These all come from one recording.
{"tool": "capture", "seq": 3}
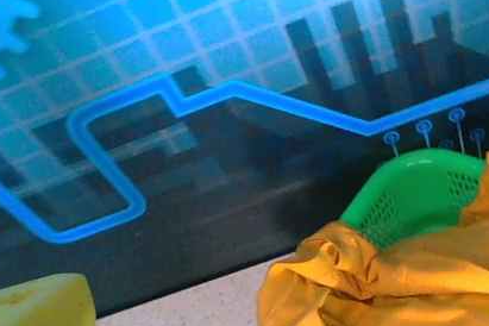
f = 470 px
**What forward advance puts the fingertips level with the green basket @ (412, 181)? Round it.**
14 in

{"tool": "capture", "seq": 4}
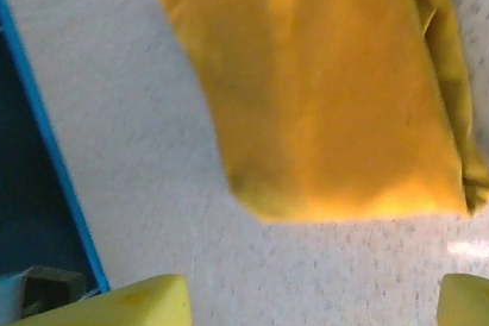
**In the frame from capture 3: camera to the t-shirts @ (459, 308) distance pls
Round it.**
14 in

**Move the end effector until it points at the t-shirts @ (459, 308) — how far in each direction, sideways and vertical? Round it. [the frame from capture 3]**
Right 5 in, down 9 in

